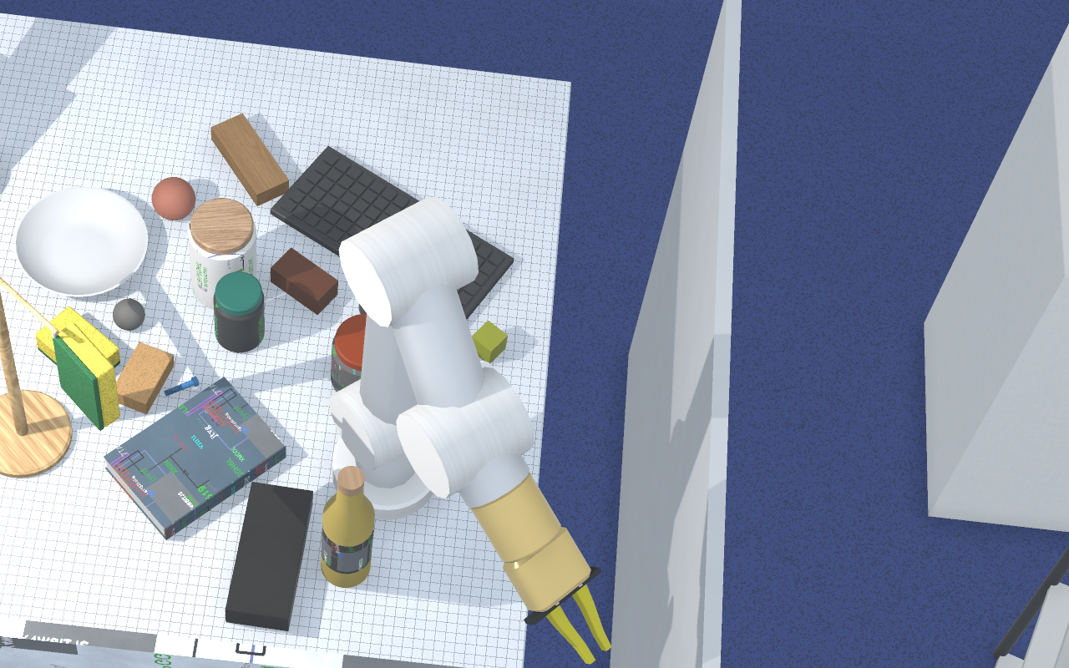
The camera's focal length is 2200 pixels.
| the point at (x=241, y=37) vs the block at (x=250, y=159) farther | The point at (x=241, y=37). |
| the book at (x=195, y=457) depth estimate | 8.8 feet. |
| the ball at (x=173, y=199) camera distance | 9.3 feet. |
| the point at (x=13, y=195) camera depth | 9.5 feet. |
